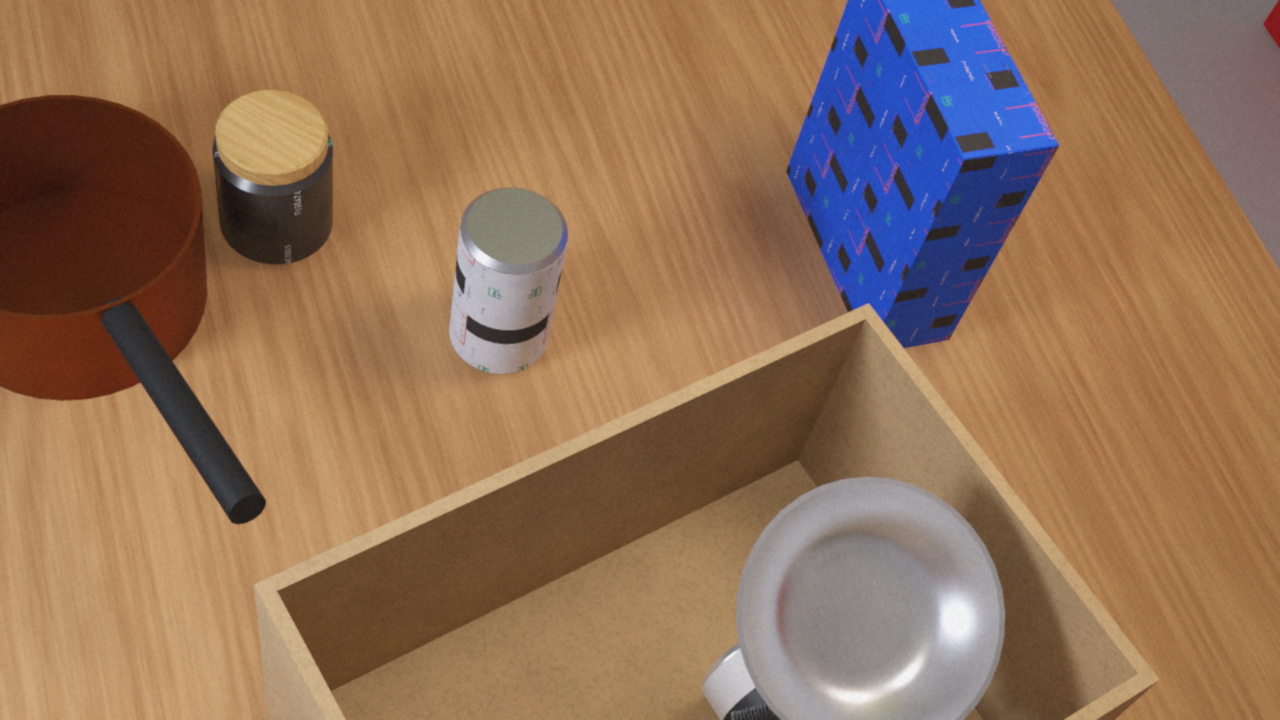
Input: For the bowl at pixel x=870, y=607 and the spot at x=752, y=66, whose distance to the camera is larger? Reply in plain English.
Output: That's the spot at x=752, y=66.
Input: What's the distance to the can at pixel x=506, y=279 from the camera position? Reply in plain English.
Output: It's 99 centimetres away.
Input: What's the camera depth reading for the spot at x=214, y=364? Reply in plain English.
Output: Looks like 105 centimetres.
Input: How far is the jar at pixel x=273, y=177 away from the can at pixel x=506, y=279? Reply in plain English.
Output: roughly 17 centimetres
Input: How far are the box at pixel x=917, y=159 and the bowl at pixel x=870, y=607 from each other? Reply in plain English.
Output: I get 29 centimetres.
